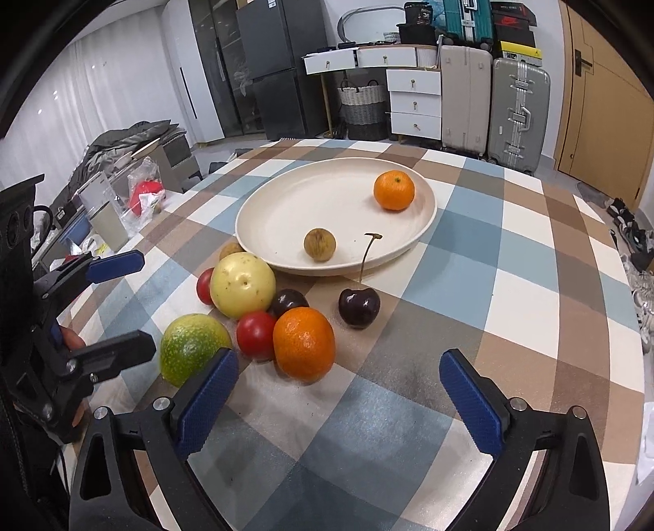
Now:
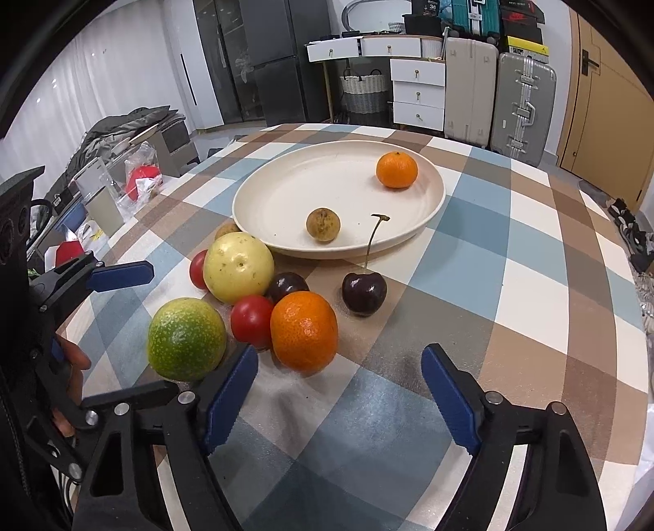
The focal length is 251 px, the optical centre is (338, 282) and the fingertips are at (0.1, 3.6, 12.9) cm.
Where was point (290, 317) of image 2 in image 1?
[290, 331]
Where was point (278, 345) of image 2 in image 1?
[280, 356]
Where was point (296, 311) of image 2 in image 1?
[296, 325]
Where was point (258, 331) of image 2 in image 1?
[261, 343]
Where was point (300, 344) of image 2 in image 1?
[300, 356]
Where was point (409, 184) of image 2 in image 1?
[406, 206]
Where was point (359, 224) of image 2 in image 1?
[355, 241]
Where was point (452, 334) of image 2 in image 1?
[444, 343]
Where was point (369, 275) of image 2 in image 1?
[363, 291]
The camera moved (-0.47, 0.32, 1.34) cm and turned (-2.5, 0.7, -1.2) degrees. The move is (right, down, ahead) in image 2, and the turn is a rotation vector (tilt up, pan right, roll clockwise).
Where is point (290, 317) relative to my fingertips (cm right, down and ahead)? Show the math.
Match in image 1: (290, 331)
Lens distortion: small
Corrected for the turn = (290, 331) rotated by (2.5, -0.7, 1.2) degrees = (286, 319)
Parallax in x = 286 − 290 = -4 px, too small to triangulate
Depth by eye ≈ 13.0 cm
Right of the camera = (x − centre x) × depth ÷ focal length = (290 − 338) × 13.0 ÷ 251 = -2.5 cm
Down from the camera = (y − centre y) × depth ÷ focal length = (317 − 282) × 13.0 ÷ 251 = 1.8 cm
Offset = (right, down, depth) − fingertips = (-2.5, 1.8, 13.0) − (0.1, 3.6, 12.9) = (-2.6, -1.8, 0.1) cm
Between the fingers? maybe
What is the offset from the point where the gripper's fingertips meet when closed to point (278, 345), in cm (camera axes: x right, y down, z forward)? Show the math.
Match in image 1: (280, 356)
Lens distortion: small
Corrected for the turn = (280, 356) rotated by (2.5, -0.7, 1.2) degrees = (276, 343)
Parallax in x = 276 − 278 = -2 px, too small to triangulate
Depth by eye ≈ 13.1 cm
Right of the camera ≈ -3.3 cm
Down from the camera ≈ 3.4 cm
Offset = (right, down, depth) − fingertips = (-3.3, 3.4, 13.1) − (0.1, 3.6, 12.9) = (-3.4, -0.2, 0.2) cm
Between the fingers? maybe
